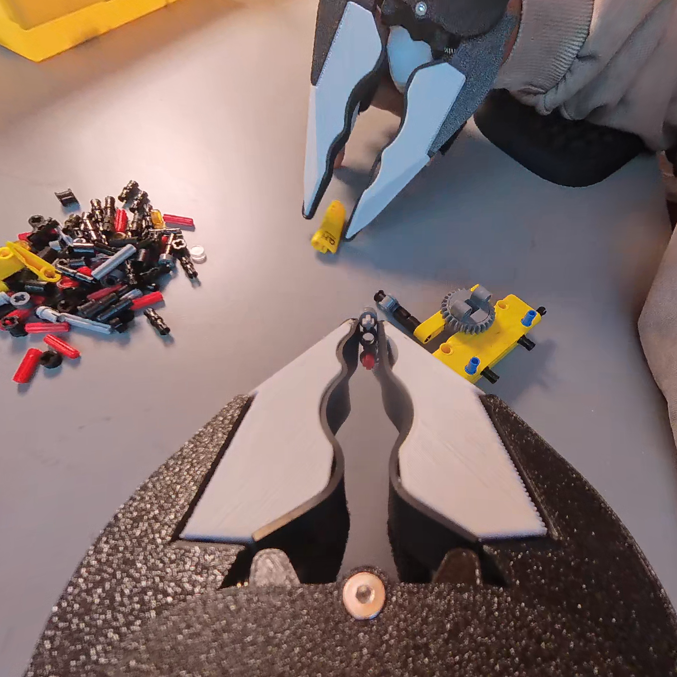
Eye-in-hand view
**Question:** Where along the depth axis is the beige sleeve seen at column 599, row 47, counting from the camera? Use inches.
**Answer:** 9.9 inches

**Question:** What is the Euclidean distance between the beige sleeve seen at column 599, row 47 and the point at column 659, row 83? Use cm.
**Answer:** 5.7 centimeters

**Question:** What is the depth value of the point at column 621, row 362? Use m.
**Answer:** 0.204 meters

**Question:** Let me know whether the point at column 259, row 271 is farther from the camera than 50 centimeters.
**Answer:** no

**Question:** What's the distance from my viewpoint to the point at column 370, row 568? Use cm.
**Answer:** 14.2 centimeters

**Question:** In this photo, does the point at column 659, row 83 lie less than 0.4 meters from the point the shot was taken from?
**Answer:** yes

